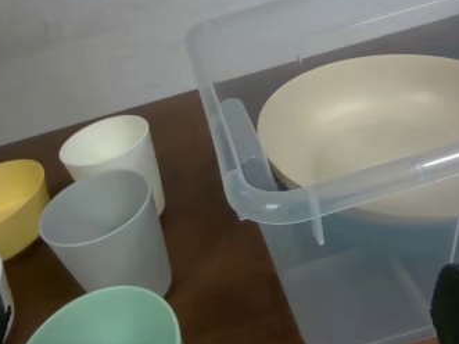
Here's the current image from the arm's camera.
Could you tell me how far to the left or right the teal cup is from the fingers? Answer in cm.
Left 5.9 centimetres

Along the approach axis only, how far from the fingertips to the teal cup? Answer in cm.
9.1 centimetres

